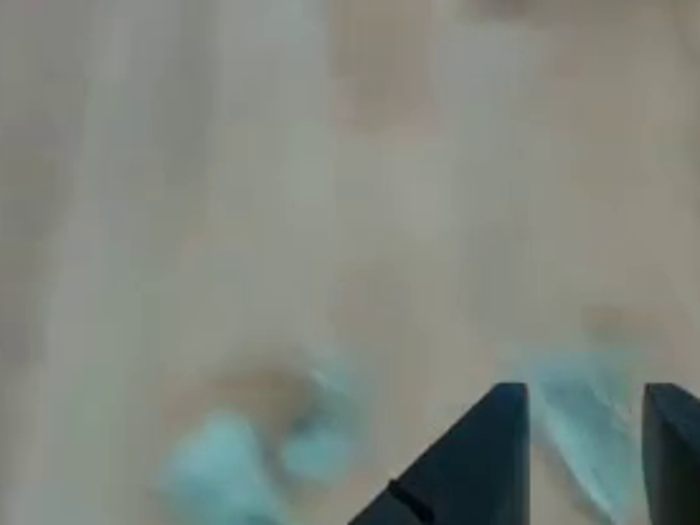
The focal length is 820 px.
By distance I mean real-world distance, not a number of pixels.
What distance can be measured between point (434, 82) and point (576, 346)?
0.12m

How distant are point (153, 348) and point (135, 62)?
0.416 feet

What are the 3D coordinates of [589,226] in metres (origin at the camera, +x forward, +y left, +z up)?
(0.270, -0.081, 0.012)

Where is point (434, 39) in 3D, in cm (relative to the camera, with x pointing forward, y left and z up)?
(32.5, -3.4, 8.7)

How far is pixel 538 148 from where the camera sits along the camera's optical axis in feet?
0.95

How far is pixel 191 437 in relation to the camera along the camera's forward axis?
26.0 cm

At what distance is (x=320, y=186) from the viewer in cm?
30.1

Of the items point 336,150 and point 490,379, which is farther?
point 336,150

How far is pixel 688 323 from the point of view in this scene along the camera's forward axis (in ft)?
0.81

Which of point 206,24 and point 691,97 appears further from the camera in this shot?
point 206,24

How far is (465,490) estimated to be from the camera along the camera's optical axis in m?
0.07

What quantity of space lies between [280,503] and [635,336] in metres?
0.12

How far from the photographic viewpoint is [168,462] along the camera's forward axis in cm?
26.0

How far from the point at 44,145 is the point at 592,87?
0.668 ft

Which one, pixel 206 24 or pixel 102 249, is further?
pixel 206 24

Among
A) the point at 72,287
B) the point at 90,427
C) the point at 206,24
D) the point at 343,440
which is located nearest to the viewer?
the point at 343,440

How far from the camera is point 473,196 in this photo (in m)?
0.29

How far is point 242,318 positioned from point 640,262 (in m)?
0.13

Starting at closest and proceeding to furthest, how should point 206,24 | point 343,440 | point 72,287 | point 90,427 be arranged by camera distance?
point 343,440
point 90,427
point 72,287
point 206,24

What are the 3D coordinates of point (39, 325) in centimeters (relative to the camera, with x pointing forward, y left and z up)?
(29.7, 9.9, -2.1)

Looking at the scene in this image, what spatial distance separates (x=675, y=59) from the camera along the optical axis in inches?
11.68

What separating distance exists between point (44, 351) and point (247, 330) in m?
0.07

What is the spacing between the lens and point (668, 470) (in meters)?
0.09
